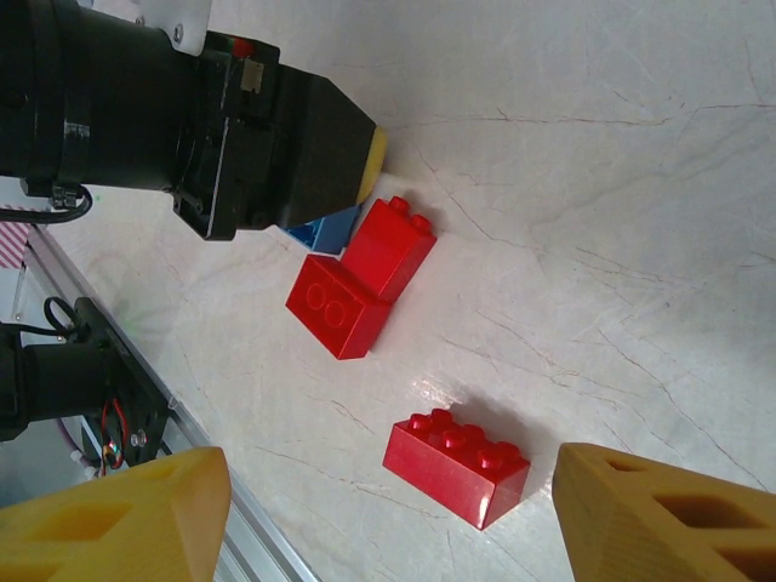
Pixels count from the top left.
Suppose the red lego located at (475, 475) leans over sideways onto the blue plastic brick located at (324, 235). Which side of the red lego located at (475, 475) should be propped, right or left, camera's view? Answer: left
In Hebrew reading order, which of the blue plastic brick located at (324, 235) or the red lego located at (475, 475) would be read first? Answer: the red lego
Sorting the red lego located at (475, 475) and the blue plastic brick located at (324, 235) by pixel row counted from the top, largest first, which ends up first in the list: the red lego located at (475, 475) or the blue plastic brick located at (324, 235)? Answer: the red lego
